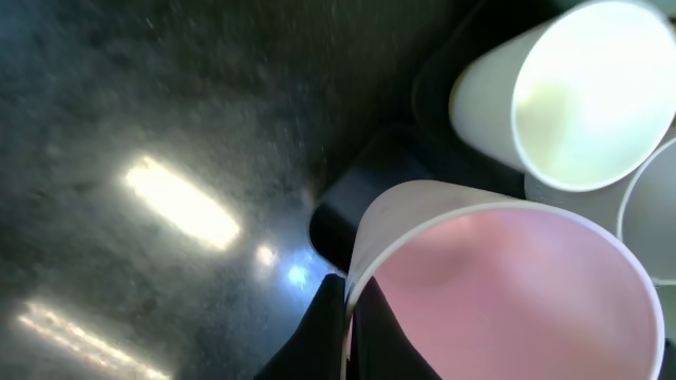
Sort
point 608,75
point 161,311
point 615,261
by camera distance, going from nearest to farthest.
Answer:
point 615,261
point 608,75
point 161,311

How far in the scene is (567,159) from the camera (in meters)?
0.157

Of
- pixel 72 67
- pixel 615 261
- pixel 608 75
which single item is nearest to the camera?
pixel 615 261

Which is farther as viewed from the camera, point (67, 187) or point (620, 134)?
point (67, 187)

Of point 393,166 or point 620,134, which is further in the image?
point 393,166

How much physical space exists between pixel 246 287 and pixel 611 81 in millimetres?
228

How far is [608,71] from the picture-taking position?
14.9cm

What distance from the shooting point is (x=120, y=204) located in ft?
0.682

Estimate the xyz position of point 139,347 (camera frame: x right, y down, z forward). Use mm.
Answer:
(-127, 105, 226)

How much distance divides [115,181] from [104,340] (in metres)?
0.107

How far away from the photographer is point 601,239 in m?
0.097

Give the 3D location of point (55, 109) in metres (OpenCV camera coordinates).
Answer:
(-0.156, -0.047, 0.193)

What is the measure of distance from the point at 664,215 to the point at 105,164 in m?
0.317

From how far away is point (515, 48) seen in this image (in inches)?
6.12

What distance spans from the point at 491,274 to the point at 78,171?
230 millimetres

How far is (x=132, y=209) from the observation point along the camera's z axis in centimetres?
20.9

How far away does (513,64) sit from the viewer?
0.490 feet

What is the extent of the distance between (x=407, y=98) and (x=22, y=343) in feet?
0.949

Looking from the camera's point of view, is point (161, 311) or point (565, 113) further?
point (161, 311)

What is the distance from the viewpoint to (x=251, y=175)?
0.217 metres

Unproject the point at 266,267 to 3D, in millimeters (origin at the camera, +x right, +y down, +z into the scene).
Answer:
(-43, 51, 230)

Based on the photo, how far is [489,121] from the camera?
0.167 metres

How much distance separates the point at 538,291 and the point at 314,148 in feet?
0.470
